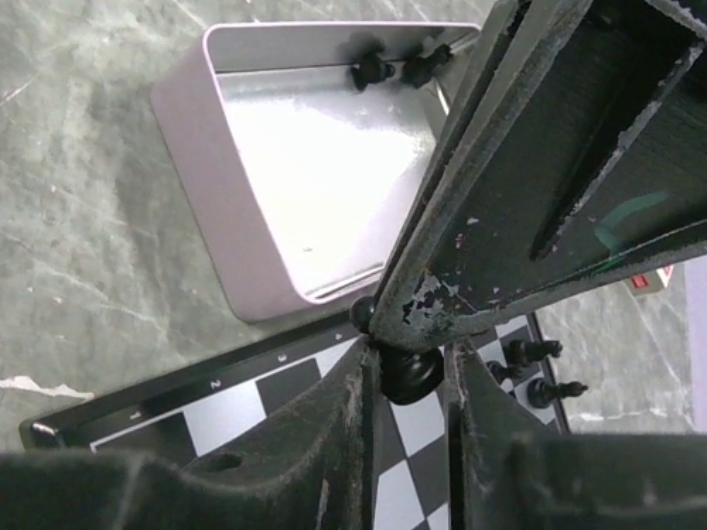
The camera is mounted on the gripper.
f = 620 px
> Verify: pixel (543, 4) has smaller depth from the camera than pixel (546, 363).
Yes.
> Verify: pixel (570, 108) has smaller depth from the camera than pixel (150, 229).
Yes.
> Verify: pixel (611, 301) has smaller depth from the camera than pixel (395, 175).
No.
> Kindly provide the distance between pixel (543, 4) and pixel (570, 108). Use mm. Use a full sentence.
In the real scene, pixel (543, 4) and pixel (570, 108) are separated by 19 mm, point to point.
